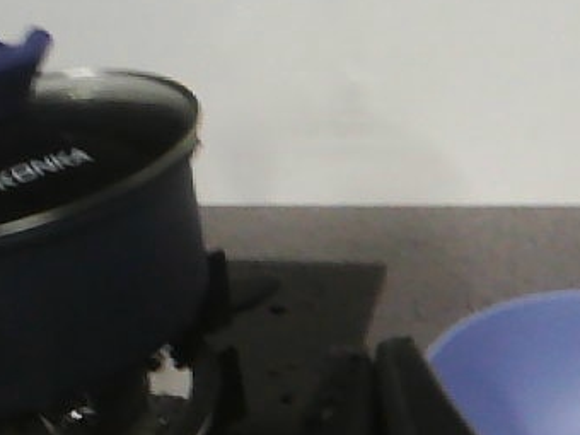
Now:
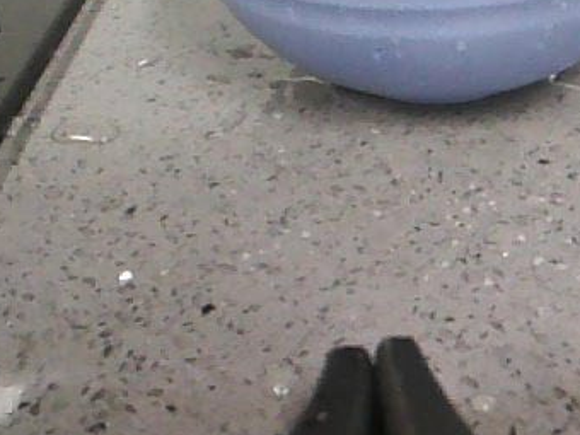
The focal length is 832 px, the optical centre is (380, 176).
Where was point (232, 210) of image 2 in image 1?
out of view
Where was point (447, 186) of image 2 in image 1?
out of view
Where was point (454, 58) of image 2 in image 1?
out of view
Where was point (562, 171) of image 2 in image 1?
out of view
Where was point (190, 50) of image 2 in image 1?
out of view
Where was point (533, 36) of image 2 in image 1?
out of view
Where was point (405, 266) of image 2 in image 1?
out of view
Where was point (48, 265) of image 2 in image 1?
out of view
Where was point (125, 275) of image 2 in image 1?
out of view
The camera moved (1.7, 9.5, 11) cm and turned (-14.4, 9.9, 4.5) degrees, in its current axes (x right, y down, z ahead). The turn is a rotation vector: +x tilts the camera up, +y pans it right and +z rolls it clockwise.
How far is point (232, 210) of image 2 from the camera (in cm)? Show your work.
Match in image 1: out of view, so can't triangulate
Depth ≈ 20.2 cm
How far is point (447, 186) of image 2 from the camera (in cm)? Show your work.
Match in image 1: out of view, so can't triangulate
Depth ≈ 20.6 cm
